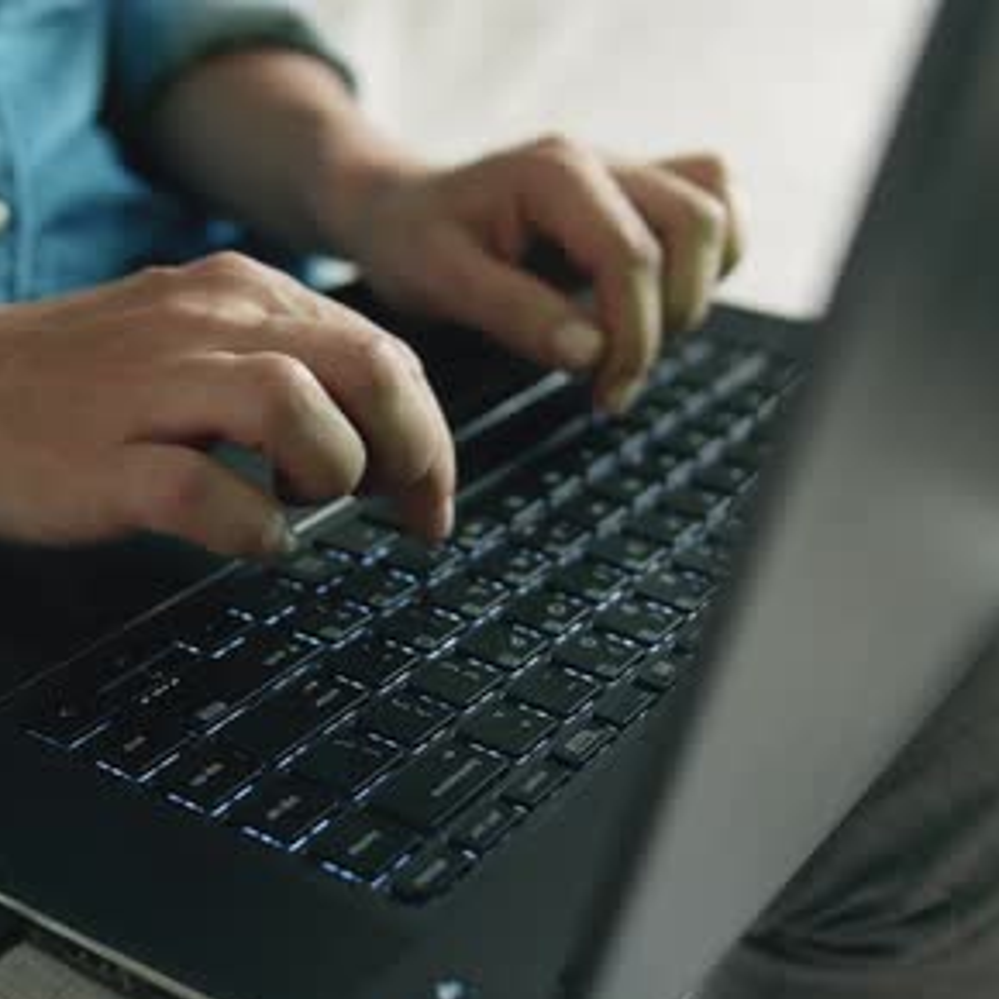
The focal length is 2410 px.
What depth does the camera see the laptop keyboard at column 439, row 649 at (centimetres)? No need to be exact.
62 centimetres
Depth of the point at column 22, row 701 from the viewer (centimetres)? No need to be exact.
58 centimetres
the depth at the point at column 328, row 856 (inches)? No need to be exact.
21 inches
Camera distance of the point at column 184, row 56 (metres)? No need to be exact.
0.89 metres
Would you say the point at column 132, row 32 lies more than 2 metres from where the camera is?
no
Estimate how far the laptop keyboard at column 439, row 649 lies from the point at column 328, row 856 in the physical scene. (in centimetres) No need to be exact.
9 centimetres
